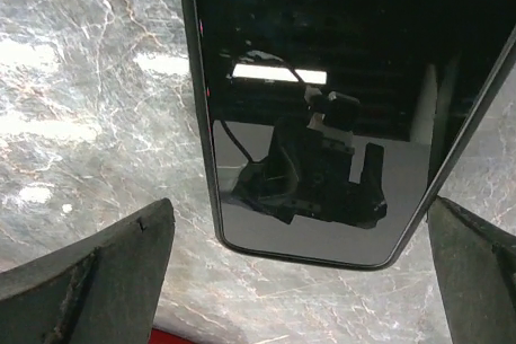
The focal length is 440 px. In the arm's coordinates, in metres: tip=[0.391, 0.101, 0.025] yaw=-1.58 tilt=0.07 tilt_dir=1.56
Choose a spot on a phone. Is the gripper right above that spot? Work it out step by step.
Phone: pixel (361, 11)
Where the gripper would land: (300, 195)
Error right in the image ≈ 0.013 m
Error up in the image ≈ 0.073 m
Image right, in the arm's axes = (cos(yaw), sin(yaw)) = (cos(-1.58), sin(-1.58)) = (-0.009, -1.000)
Image up, in the arm's axes = (-sin(yaw), cos(yaw)) = (1.000, -0.009)
Move = error right × image right + error up × image up = 0.013 × (-0.009, -1.000) + 0.073 × (1.000, -0.009) = (0.073, -0.014) m
New position = tip + move = (0.391, 0.101) + (0.073, -0.014) = (0.464, 0.087) m
Distance to move = √(0.073² + (-0.014)²) = 0.074 m
Lined up (within 0.02 m)? 0.074 ≥ 0.02, so no
